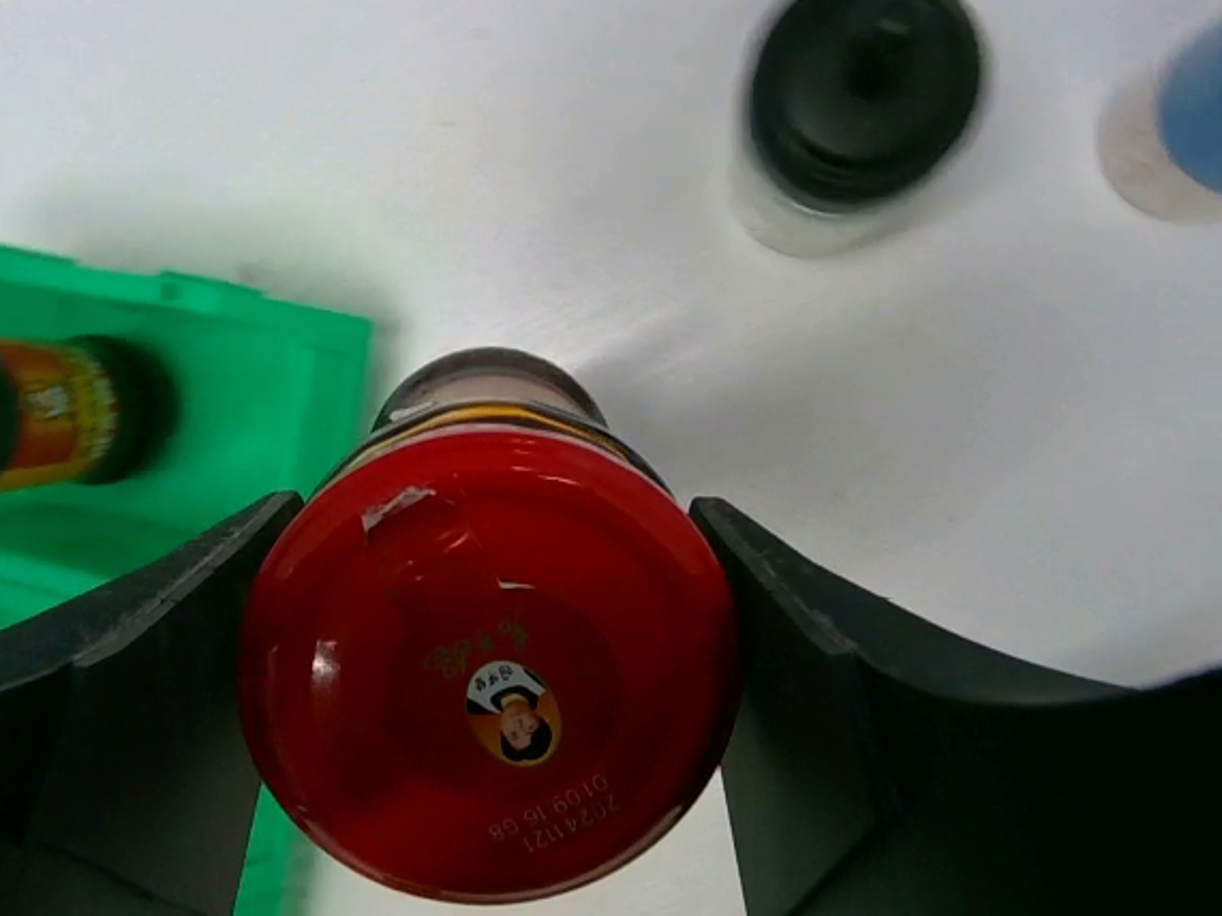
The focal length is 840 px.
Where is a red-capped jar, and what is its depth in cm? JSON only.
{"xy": [491, 632], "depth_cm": 10.1}
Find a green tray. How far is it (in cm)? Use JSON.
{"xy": [268, 371], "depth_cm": 36.6}
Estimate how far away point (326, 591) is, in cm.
10.0
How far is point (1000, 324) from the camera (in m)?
0.311
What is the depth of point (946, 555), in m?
0.318
